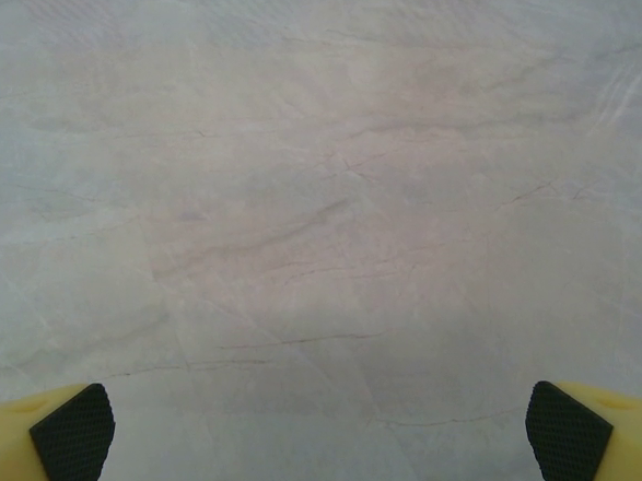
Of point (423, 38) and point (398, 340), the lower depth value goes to point (398, 340).
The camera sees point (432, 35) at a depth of 30.2 cm.
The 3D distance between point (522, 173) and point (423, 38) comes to 13.5 cm.
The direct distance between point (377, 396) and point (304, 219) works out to 8.8 cm.
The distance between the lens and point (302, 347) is 16.9 cm.
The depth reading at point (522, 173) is 22.2 cm.
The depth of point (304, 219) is 20.7 cm.
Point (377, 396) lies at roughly 15.7 cm from the camera.
